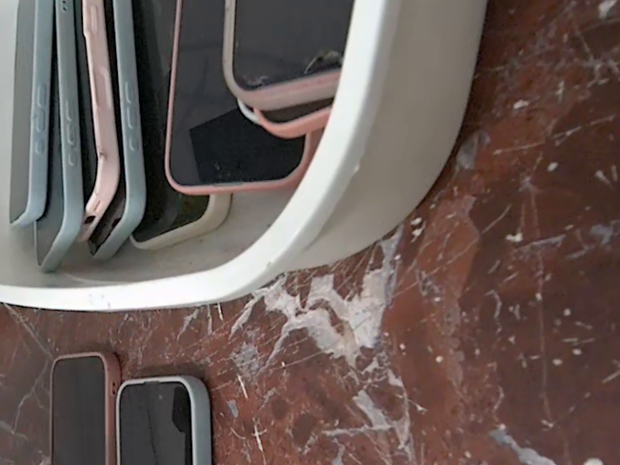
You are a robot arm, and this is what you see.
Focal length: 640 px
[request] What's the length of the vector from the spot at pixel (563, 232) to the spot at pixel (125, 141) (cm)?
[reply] 20.8cm.
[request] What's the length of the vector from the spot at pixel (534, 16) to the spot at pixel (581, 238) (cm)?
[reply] 6.6cm.
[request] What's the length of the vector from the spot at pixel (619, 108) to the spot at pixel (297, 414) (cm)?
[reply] 14.5cm.
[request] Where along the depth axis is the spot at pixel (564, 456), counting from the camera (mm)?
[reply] 197mm.
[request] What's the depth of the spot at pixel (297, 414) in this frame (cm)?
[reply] 26.5cm.
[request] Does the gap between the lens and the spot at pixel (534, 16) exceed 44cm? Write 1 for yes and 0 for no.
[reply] 0
